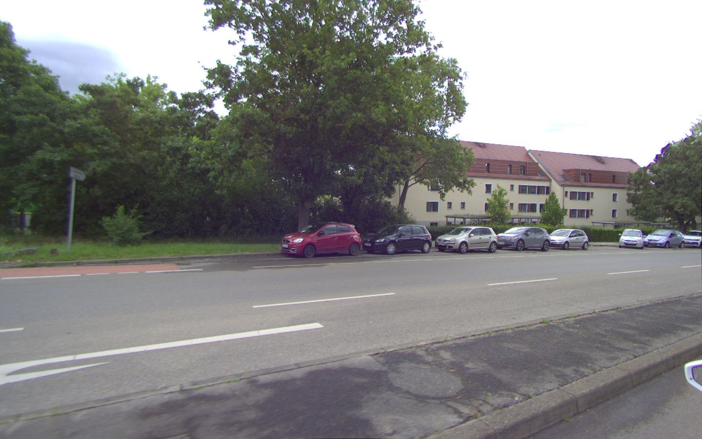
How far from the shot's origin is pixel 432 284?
29.1ft

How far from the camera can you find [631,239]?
29.9 m

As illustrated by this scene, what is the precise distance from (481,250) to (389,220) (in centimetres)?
1077

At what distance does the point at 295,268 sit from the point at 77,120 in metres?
13.3

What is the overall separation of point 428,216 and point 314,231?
123 ft

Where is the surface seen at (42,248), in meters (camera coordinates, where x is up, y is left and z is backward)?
(-0.87, 10.72, -12.40)

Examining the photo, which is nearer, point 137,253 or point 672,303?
point 672,303

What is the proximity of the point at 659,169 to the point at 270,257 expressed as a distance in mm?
43153

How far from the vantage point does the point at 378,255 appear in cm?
1594

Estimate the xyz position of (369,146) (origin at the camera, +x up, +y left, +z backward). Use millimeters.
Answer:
(3585, -764, -17717)

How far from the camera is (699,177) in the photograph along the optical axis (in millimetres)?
38234

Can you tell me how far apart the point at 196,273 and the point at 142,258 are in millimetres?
4114

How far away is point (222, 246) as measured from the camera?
1556cm

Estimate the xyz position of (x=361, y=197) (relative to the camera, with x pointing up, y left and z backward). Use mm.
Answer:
(2098, -693, -31769)

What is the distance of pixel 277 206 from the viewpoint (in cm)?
2577

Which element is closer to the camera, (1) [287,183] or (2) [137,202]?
(1) [287,183]

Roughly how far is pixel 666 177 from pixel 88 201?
170ft

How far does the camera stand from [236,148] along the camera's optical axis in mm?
15708

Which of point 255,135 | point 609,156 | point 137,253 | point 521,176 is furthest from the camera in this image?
point 609,156

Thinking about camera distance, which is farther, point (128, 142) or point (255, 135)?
point (128, 142)

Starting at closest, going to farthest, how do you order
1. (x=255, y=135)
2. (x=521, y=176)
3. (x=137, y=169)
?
(x=255, y=135) < (x=137, y=169) < (x=521, y=176)

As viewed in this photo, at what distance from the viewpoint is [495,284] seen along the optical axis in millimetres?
9092

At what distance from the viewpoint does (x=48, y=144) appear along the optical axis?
55.1ft
